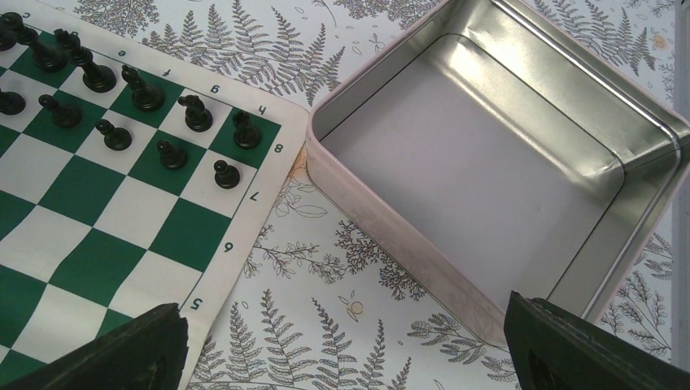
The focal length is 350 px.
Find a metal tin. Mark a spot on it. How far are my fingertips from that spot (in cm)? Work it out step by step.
Where the fingertips would meet: pixel (353, 322), depth ≈ 9.5 cm
Metal tin: pixel (496, 154), depth ≈ 25.9 cm
Forward = object depth - fingertip depth = 25.9 - 9.5 = 16.4 cm
Right of the fingertips ≈ 11.0 cm
Down from the fingertips ≈ -6.6 cm
Straight-line distance = √(forward² + right² + down²) = √(16.4² + 11.0² + (-6.6)²) = 20.8 cm
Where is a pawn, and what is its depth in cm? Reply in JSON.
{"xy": [118, 137], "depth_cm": 22.3}
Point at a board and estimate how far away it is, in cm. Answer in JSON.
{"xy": [128, 235], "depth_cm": 21.1}
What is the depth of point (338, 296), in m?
0.215
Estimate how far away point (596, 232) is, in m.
0.240
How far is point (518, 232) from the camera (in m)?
0.242
